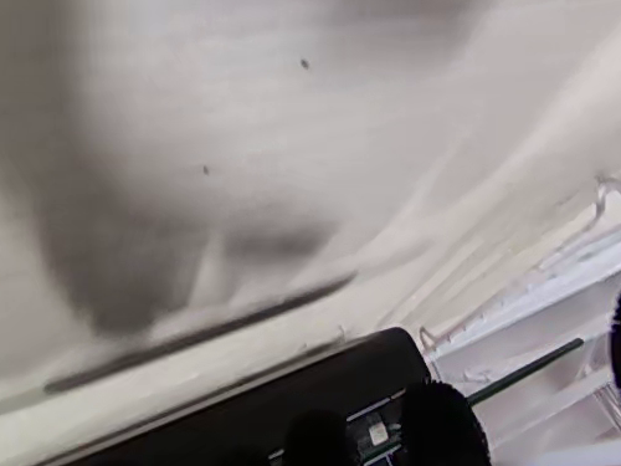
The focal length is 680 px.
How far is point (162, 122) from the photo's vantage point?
0.303ft

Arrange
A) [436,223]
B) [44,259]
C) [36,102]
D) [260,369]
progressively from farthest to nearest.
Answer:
1. [260,369]
2. [436,223]
3. [44,259]
4. [36,102]

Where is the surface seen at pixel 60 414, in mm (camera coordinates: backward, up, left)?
(-218, -56, 76)

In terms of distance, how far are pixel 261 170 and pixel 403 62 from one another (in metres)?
0.03

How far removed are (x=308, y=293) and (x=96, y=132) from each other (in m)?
0.14

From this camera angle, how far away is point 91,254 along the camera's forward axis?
0.399ft

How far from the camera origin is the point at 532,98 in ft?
0.47

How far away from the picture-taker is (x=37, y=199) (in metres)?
0.10

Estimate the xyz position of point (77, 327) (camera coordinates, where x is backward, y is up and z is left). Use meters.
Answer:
(-0.152, -0.020, 0.049)

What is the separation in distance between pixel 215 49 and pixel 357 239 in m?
0.11

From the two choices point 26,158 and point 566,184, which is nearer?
point 26,158

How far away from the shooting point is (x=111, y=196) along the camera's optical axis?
0.347 feet

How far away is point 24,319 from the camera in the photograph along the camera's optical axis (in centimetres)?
13.5

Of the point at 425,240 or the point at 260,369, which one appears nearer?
the point at 425,240

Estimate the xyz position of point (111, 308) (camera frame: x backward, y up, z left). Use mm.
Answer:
(-151, -16, 42)

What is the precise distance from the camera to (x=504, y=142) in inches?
6.38

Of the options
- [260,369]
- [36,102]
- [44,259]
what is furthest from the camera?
[260,369]

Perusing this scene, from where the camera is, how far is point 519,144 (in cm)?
16.9

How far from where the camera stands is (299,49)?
0.296 feet

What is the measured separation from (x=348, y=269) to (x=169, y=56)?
13.6cm

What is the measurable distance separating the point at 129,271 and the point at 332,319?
0.14 meters

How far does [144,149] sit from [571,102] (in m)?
0.10
